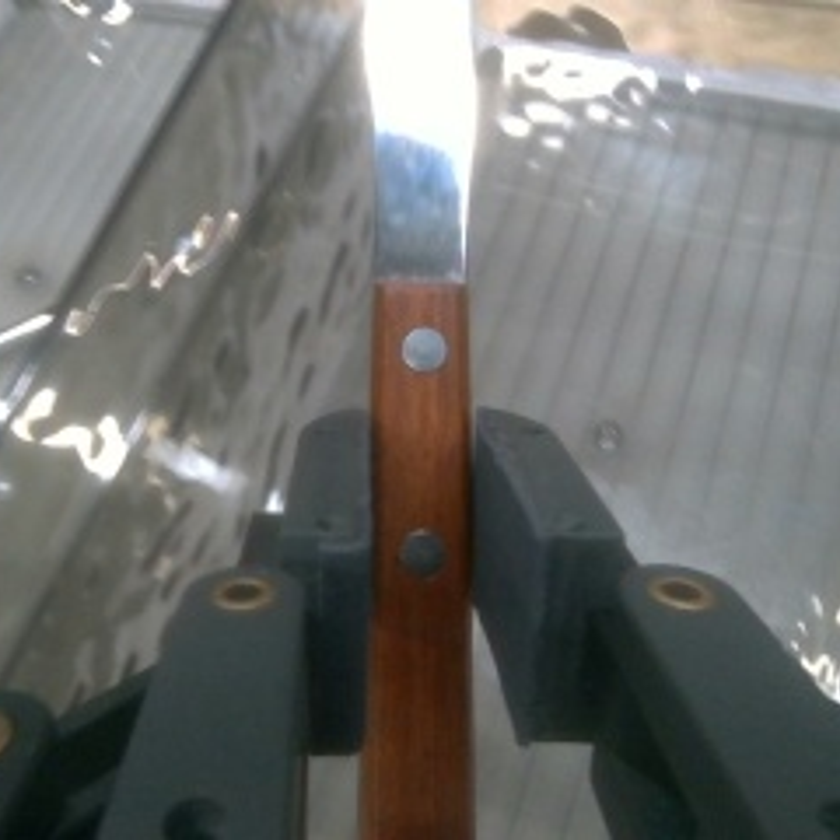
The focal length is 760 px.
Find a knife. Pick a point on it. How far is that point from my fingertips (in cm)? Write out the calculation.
Where the fingertips would meet: pixel (412, 464), depth ≈ 11.2 cm
Knife: pixel (421, 523), depth ≈ 8.9 cm
Ahead = object depth - fingertip depth = 8.9 - 11.2 = -2.3 cm
Right of the fingertips ≈ -0.1 cm
Down from the fingertips ≈ 0.5 cm
Straight-line distance = √(ahead² + right² + down²) = √((-2.3)² + (-0.1)² + 0.5²) = 2.4 cm
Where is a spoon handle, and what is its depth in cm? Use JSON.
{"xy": [1, 341], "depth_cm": 23.2}
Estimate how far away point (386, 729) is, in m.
0.087
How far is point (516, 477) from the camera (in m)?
0.079
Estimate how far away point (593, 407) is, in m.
0.198
